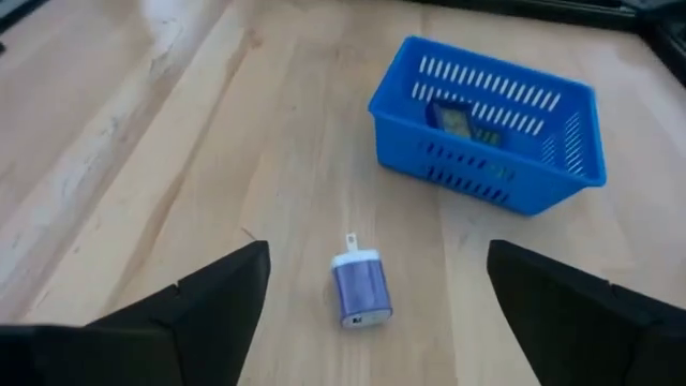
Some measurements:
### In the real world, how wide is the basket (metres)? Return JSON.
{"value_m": 0.149}

